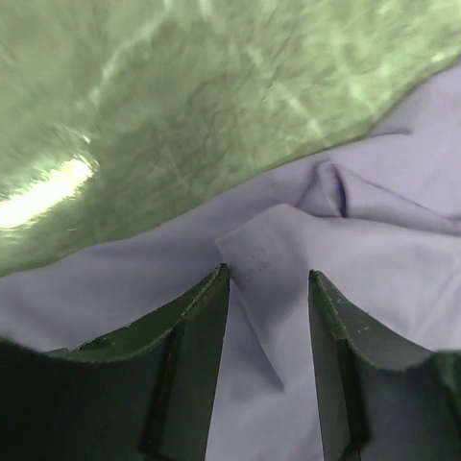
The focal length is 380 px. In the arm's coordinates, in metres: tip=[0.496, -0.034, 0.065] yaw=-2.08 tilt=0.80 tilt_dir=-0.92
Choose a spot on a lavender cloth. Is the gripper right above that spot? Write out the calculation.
Lavender cloth: pixel (449, 230)
Spot straight below the gripper: (242, 257)
Error right in the picture ≈ 0.142 m
Error up in the picture ≈ 0.005 m
Picture right, in the arm's axes = (cos(yaw), sin(yaw)) = (cos(-2.08), sin(-2.08)) = (-0.487, -0.873)
Picture up, in the arm's axes = (-sin(yaw), cos(yaw)) = (0.873, -0.487)
Move = error right × picture right + error up × picture up = 0.142 × (-0.487, -0.873) + 0.005 × (0.873, -0.487) = (-0.065, -0.126) m
Target = tip + move = (0.496, -0.034) + (-0.065, -0.126) = (0.431, -0.160) m
Length of the move = √((-0.065)² + (-0.126)²) = 0.142 m
Lined up (within 0.02 m)? 0.142 ≥ 0.02, so no
